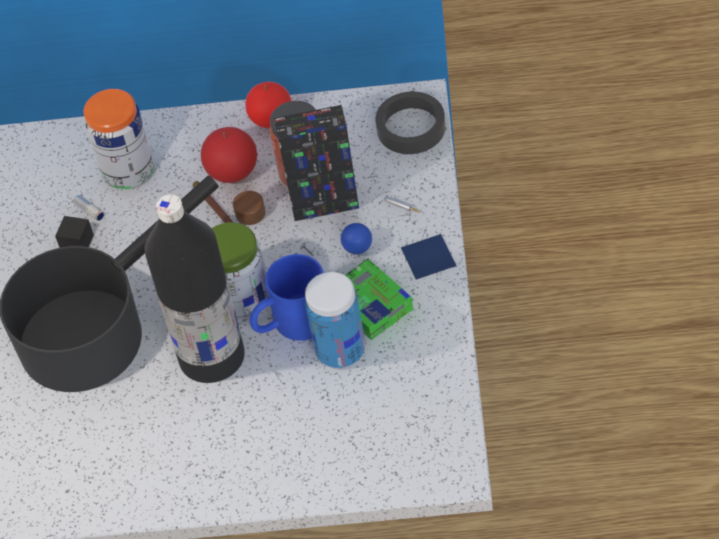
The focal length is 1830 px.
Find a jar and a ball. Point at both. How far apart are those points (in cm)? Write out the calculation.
Jar: at (335, 319), depth ~ 226.4 cm
Ball: at (356, 238), depth ~ 242.9 cm
Gap in the image plane ~ 10.6 cm
Depth gap = 242.9 - 226.4 = 16.5 cm
Distance = sqrt(gap in the image plane**2 + depth gap**2) = sqrt(10.6**2 + 16.5**2) = 19.6 cm
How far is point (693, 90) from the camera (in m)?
3.65
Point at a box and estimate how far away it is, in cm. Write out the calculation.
Pixel: (317, 162)
Edges: (284, 169), (351, 156)
Size in the image = sqrt((351 - 284)**2 + (169 - 156)**2) = 68 px
Real size ~ 8.9 cm
Depth = focal length * real size / size in the image = 1830 * 8.9 / 68 = 239.5 cm
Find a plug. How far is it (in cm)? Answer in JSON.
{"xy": [399, 204], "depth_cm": 249.7}
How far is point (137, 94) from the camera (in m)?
3.05
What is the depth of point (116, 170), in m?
2.53
